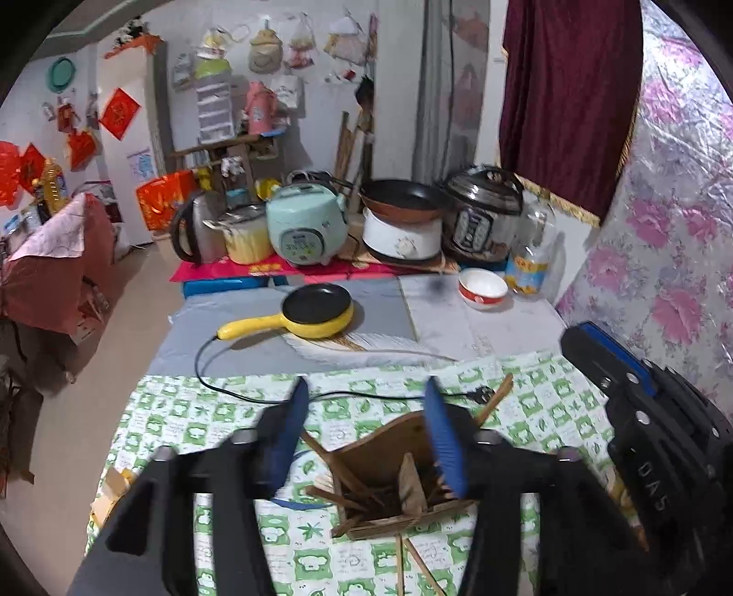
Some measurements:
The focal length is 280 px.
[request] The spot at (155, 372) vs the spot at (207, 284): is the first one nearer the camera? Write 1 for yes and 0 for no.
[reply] 1
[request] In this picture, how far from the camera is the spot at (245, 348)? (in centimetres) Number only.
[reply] 52.6
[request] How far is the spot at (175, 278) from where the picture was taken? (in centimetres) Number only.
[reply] 72.7
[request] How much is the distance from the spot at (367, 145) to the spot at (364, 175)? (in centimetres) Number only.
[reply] 25.2
